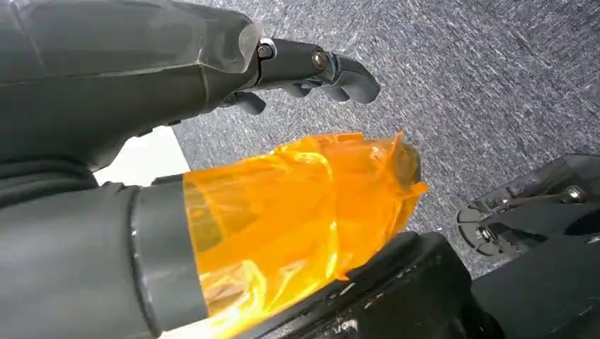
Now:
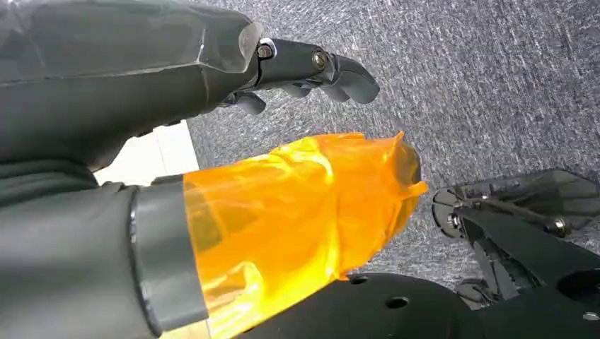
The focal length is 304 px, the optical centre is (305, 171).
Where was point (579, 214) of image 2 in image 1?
out of view
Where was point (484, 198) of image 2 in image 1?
[505, 202]
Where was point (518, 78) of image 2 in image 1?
[495, 84]
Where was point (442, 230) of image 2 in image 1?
[478, 251]
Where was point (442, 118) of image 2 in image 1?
[439, 139]
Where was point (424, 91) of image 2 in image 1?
[413, 121]
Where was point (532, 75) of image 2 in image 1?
[505, 78]
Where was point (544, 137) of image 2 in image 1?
[541, 129]
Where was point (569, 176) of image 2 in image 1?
[582, 158]
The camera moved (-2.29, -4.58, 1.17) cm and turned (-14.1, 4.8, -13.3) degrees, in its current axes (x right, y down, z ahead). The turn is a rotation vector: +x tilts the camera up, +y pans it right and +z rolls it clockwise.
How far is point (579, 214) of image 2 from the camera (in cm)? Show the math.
In image 1: out of view, so can't triangulate
Estimated depth ≈ 44.0 cm
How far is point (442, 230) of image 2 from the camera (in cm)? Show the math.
In image 1: (478, 251)
Lens distortion: small
With the camera's turn undone = (478, 251) rotated by (14.1, -4.8, 13.3) degrees = (426, 205)
Parallax in y = 205 - 230 = -25 px
Pixels from centre = 205 - 171 = 34 px
Depth = (focal length · move down - pixels from centre · move ahead) / parallax = (304 · (-4.58) - 34 · 1.17) / (-25) = (-1392.32 - 39.78) / (-25) = -1432.1 / (-25) = 57.3 cm
